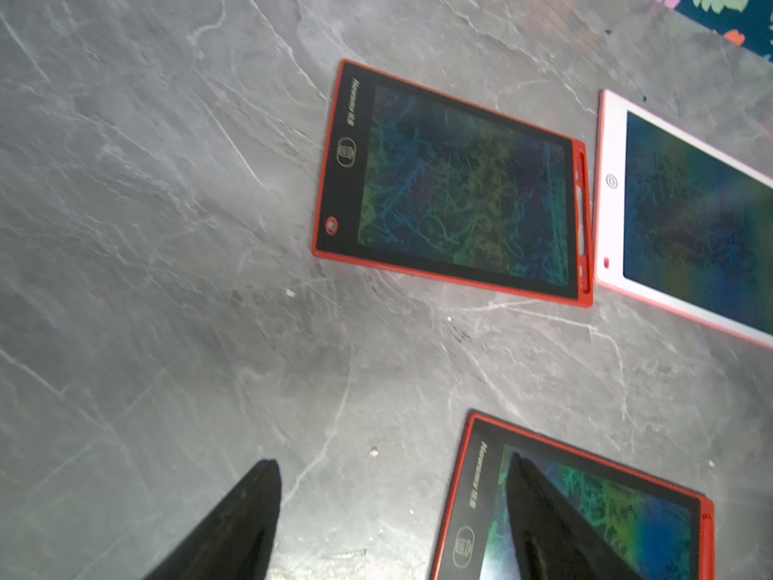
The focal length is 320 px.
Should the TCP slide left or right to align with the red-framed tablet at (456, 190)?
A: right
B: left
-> A
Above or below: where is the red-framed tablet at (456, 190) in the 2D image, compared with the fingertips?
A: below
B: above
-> B
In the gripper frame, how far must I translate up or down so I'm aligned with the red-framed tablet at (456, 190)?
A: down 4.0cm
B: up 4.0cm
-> B
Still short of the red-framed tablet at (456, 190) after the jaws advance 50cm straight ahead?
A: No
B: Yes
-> A
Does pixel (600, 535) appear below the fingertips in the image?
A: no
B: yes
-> B
